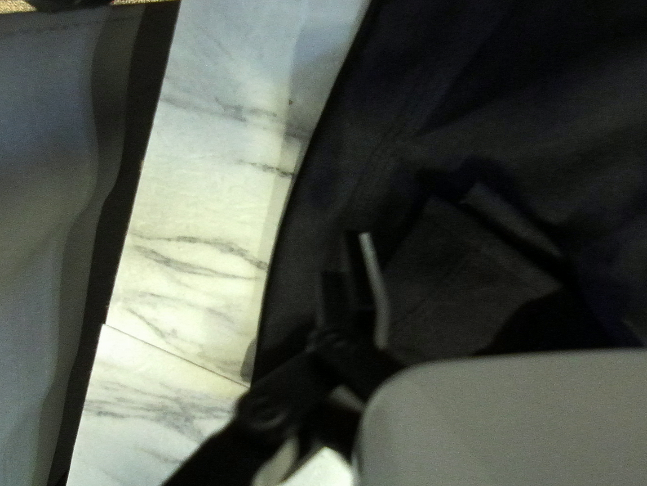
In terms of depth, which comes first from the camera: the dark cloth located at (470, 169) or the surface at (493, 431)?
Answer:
The surface at (493, 431).
